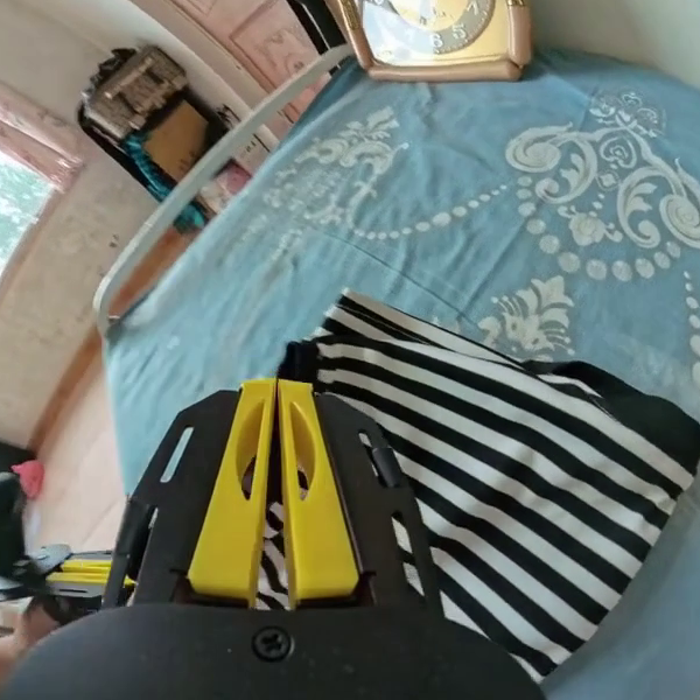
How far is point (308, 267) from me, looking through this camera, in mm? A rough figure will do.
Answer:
455 millimeters
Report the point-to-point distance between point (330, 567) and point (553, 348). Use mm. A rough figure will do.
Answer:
262 millimeters
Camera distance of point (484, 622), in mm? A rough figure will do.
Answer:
164 millimeters
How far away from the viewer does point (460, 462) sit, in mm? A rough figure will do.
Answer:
224 millimeters
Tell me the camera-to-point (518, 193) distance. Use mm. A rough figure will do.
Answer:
339 millimeters
